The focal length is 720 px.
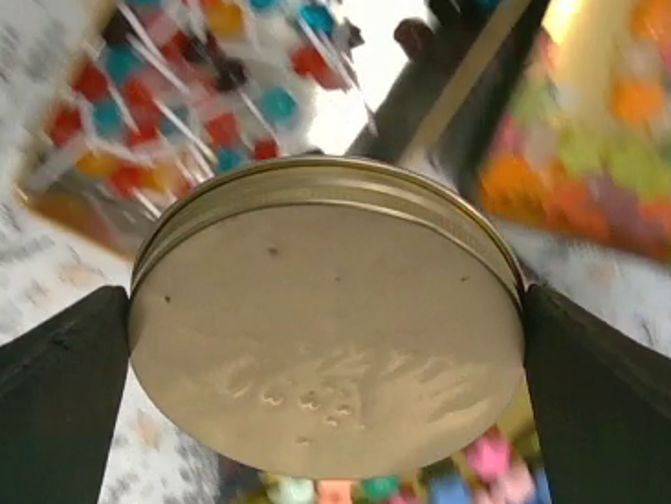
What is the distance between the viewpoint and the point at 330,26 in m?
0.266

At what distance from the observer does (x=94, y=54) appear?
0.258 metres

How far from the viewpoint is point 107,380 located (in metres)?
0.131

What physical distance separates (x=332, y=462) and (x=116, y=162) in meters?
0.160

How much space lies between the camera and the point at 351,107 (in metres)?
0.284

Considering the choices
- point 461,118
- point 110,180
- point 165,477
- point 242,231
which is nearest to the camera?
point 242,231

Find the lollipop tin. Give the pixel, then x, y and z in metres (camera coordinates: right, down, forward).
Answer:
(354, 103), at (0.008, -0.059, 0.284)

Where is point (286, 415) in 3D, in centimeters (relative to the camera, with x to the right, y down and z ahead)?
(-1.0, 3.4, 15.5)

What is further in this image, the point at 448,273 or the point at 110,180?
the point at 110,180

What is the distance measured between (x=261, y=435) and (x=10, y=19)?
0.192 m

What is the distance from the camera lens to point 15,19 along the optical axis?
0.853 ft

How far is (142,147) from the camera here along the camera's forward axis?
0.888 feet

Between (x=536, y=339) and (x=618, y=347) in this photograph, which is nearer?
(x=618, y=347)

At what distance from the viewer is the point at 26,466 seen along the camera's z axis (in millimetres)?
98

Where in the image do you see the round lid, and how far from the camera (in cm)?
(327, 314), 13.8 cm

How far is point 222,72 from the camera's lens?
0.884 feet

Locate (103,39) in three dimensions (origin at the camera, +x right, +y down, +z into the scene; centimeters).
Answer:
(-8.2, -7.6, 25.1)

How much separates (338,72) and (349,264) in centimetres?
15.9

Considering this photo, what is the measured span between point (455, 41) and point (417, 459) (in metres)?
0.172
